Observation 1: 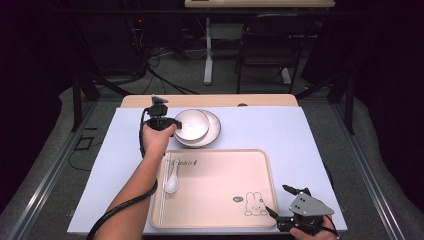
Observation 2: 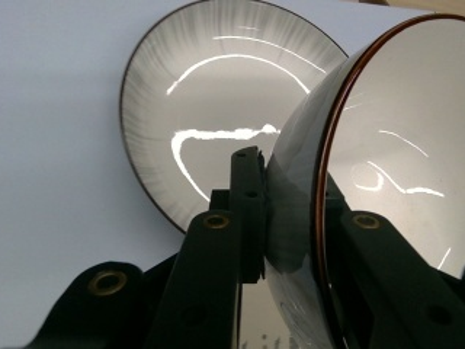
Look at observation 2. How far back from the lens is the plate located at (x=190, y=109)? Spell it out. eight inches
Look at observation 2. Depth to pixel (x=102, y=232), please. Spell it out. seven inches
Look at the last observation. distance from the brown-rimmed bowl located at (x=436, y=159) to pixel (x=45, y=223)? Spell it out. eight inches
